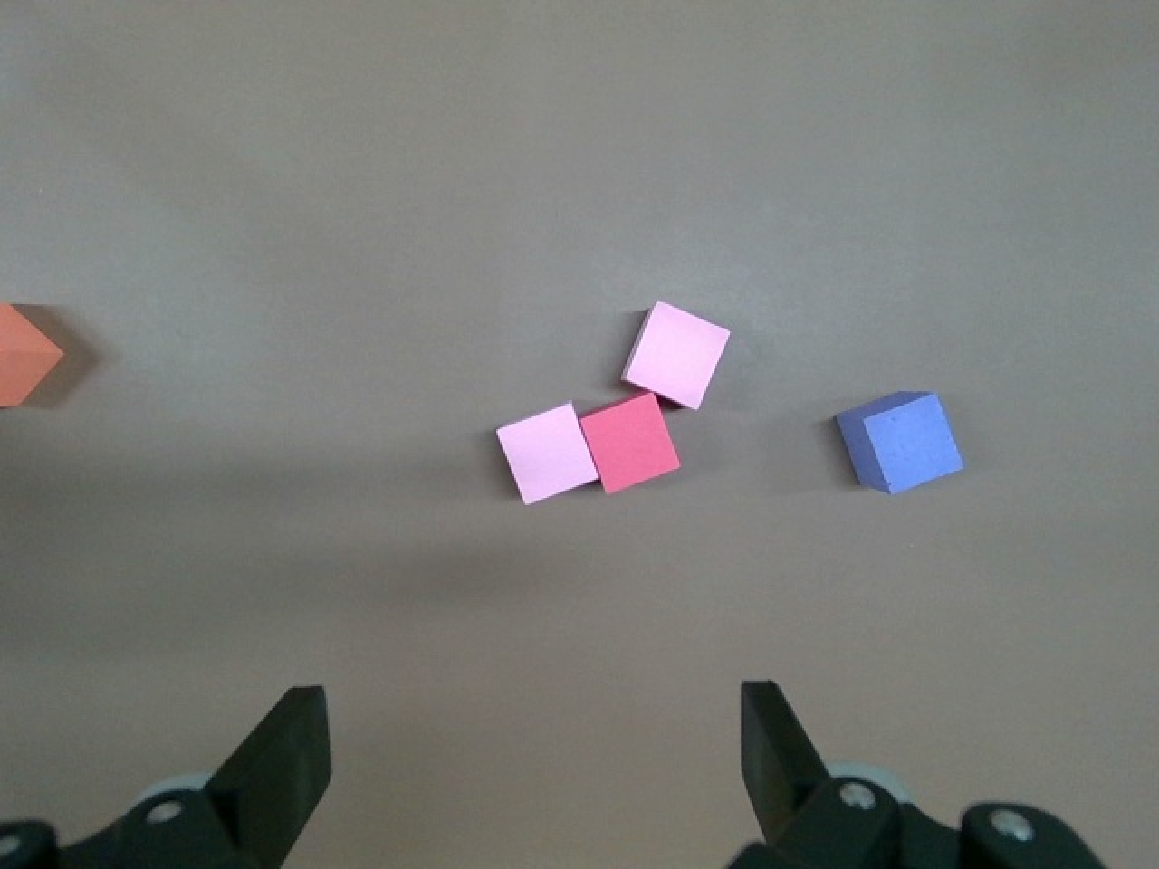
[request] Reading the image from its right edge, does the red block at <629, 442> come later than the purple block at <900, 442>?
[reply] Yes.
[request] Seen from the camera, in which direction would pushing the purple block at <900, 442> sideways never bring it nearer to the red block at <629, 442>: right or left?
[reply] Right.
